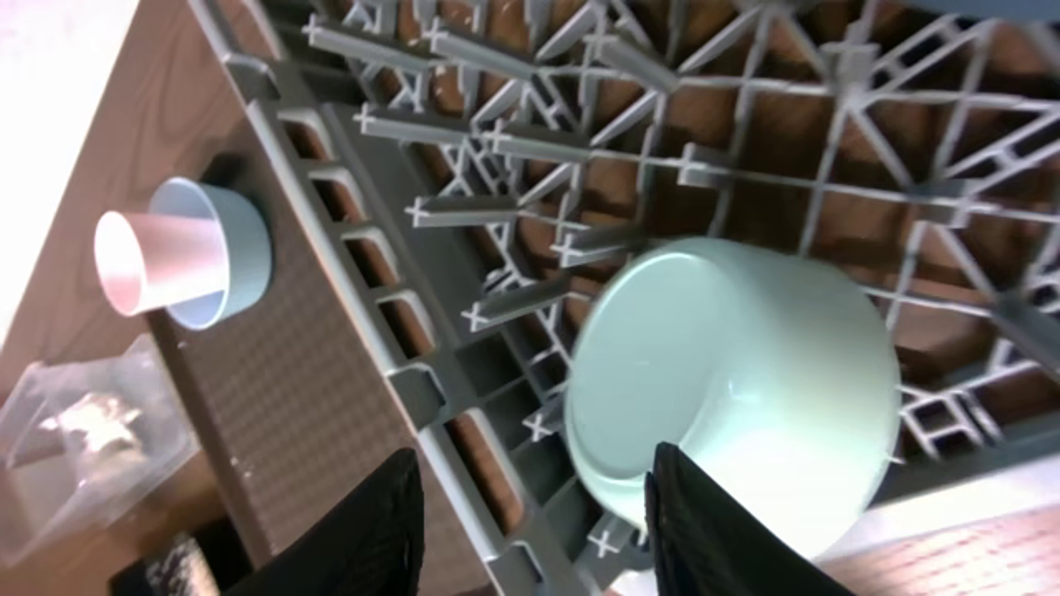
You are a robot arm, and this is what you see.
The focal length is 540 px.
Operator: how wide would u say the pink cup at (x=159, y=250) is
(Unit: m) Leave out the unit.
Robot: 0.069
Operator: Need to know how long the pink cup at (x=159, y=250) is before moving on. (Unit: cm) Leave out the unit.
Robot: 9.8
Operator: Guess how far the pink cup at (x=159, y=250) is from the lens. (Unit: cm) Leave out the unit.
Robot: 38.8
